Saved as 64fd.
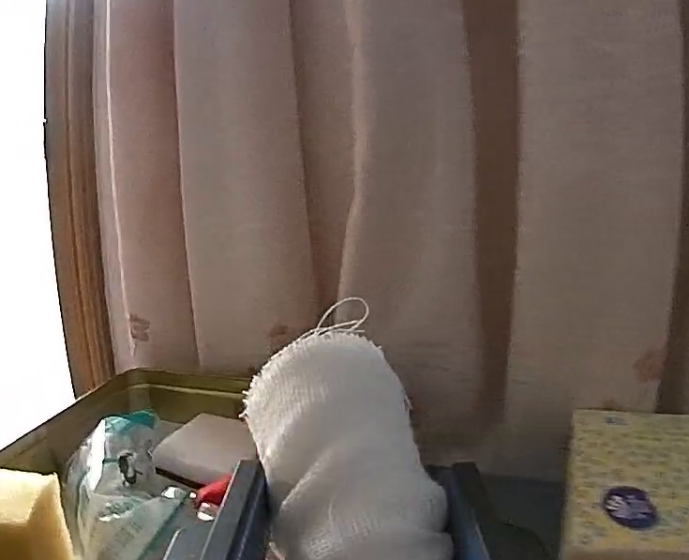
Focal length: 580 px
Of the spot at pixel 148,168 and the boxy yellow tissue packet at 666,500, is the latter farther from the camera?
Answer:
No
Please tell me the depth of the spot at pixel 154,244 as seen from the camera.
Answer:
343 mm
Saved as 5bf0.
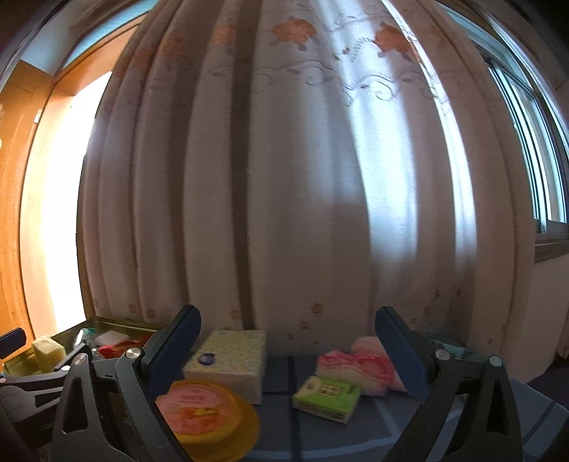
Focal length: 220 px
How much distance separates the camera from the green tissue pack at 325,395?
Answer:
198 mm
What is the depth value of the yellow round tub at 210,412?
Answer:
140 mm
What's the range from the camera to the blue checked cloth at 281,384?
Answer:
257 mm
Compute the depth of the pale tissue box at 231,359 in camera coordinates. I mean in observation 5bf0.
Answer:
235 mm
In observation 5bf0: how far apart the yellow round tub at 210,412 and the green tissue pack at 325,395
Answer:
125 mm
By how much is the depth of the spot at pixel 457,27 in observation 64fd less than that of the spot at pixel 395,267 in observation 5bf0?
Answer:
70 mm
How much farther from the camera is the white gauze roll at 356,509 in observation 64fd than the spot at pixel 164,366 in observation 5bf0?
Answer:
32 mm
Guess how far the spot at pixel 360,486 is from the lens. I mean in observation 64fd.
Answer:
102 mm
